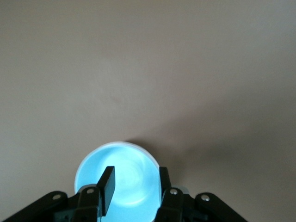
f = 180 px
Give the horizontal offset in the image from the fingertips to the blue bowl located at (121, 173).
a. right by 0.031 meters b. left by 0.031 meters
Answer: b.
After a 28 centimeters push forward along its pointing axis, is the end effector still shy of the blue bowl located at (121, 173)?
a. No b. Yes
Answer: a.
